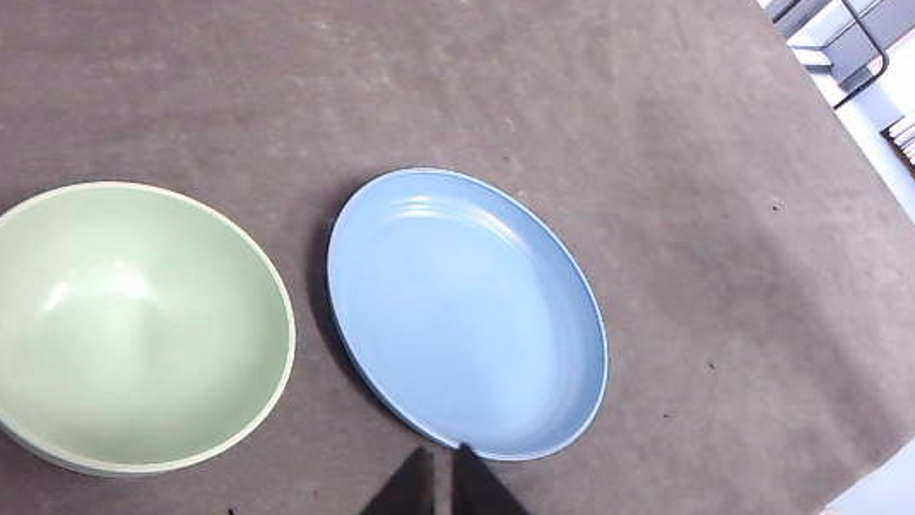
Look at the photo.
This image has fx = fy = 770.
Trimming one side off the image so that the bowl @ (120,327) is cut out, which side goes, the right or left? Left.
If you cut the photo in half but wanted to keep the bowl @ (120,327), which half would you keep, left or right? Left.
